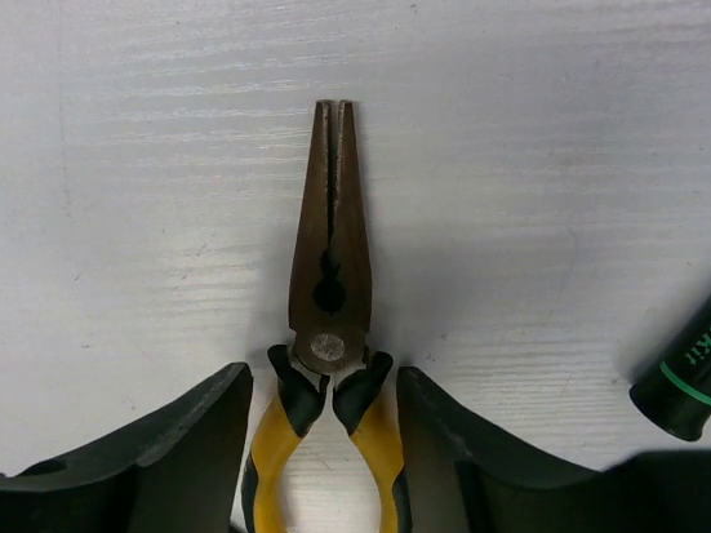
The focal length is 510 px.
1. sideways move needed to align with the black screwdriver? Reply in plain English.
Something like 9.4 centimeters right.
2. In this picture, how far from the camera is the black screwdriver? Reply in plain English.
12.1 centimeters from the camera.
